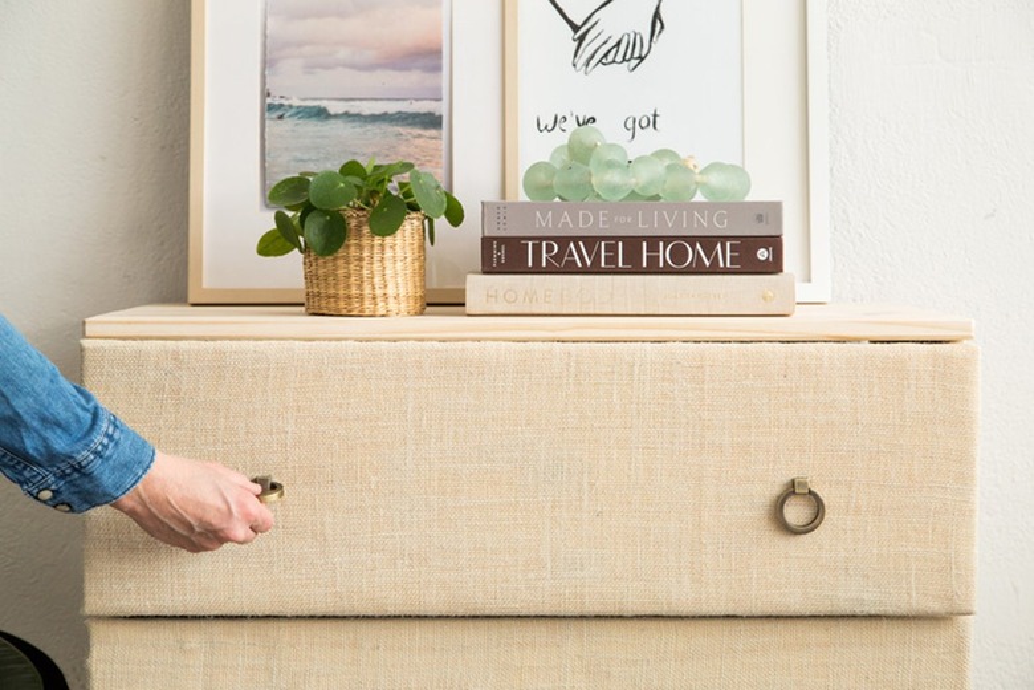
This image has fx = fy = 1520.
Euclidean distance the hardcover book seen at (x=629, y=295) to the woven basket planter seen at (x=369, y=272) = 0.2 m
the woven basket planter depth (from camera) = 1.3 m
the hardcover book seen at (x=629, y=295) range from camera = 1.3 m
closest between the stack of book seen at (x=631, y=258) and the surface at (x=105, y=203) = the stack of book seen at (x=631, y=258)
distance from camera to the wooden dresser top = 1.3 m
